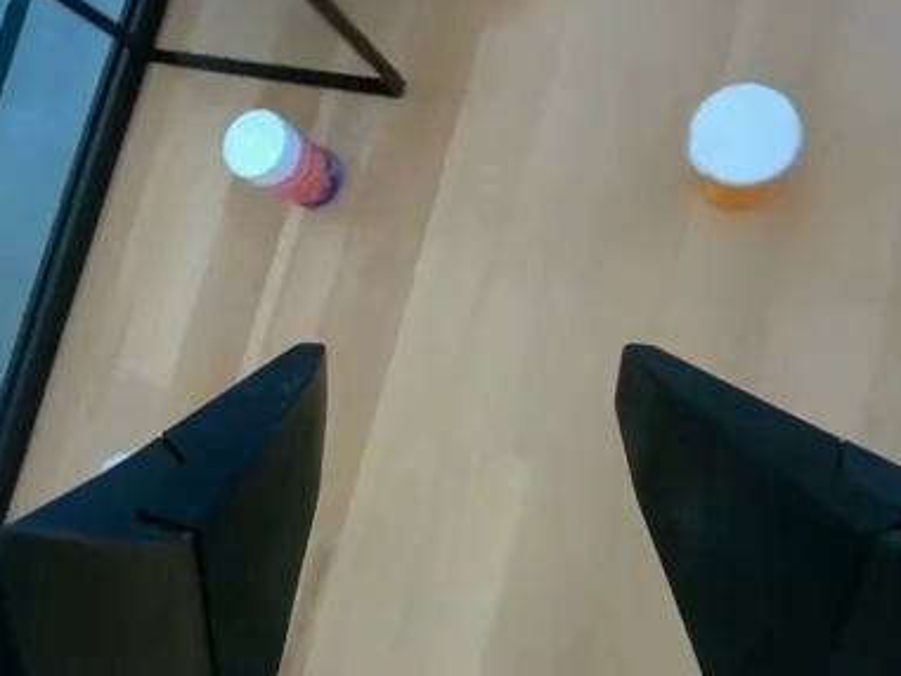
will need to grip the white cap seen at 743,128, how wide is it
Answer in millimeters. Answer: I'd put it at 47 mm.
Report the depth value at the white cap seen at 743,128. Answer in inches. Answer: Roughly 13.3 in.
